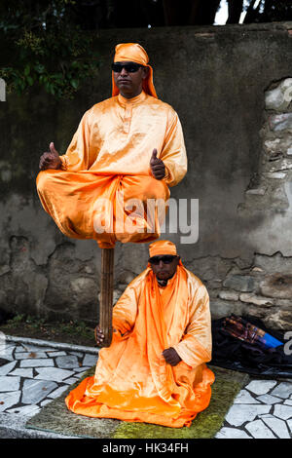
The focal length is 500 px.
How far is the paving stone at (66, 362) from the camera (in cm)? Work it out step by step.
Edge pixels: (55, 362), (79, 362)
Physical span ≈ 25.5 cm
Span in pixels = 79 − 55 = 24 px
Distance from the camera = focal length × physical span ÷ span in pixels = 500 × 25.5 ÷ 24 = 531.2 cm
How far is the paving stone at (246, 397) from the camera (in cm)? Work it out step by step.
Edge pixels: (233, 401), (258, 402)
Physical span ≈ 23.2 cm
Span in pixels = √((258 − 233)² + (402 − 401)²) = 25 px
Distance from the camera = focal length × physical span ÷ span in pixels = 500 × 23.2 ÷ 25 = 464.0 cm
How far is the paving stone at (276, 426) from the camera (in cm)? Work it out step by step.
Edge pixels: (262, 416), (291, 437)
Physical span ≈ 29.6 cm
Span in pixels = √((291 − 262)² + (437 − 416)²) = 36 px
Distance from the camera = focal length × physical span ÷ span in pixels = 500 × 29.6 ÷ 36 = 411.1 cm
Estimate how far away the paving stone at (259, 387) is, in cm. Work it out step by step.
Edge pixels: (245, 387), (273, 387)
Physical span ≈ 28.1 cm
Span in pixels = 273 − 245 = 28 px
Distance from the camera = focal length × physical span ÷ span in pixels = 500 × 28.1 ÷ 28 = 501.8 cm
